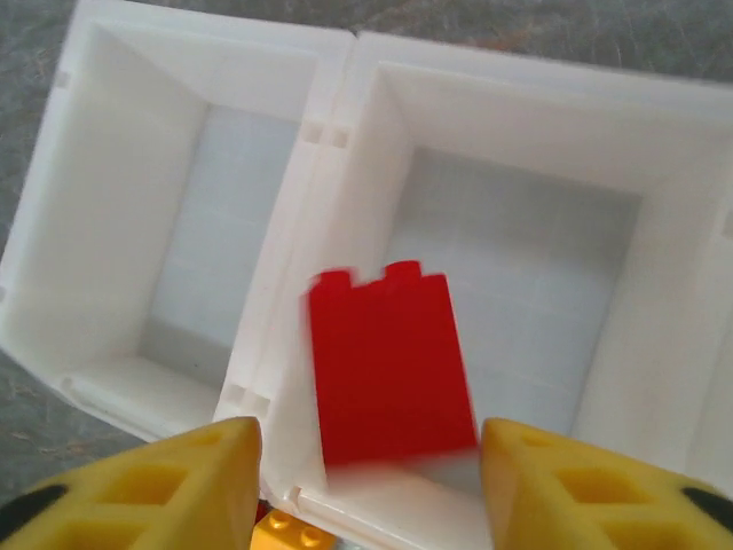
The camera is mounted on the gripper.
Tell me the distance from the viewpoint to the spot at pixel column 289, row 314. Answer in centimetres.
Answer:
About 14.2 centimetres
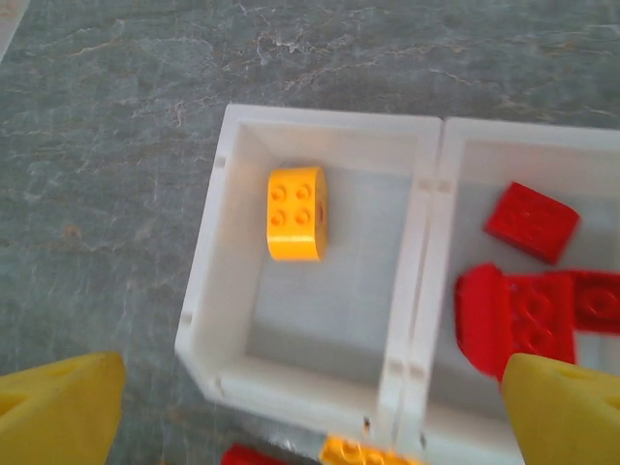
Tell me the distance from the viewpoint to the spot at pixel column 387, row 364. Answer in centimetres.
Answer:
About 17.7 centimetres
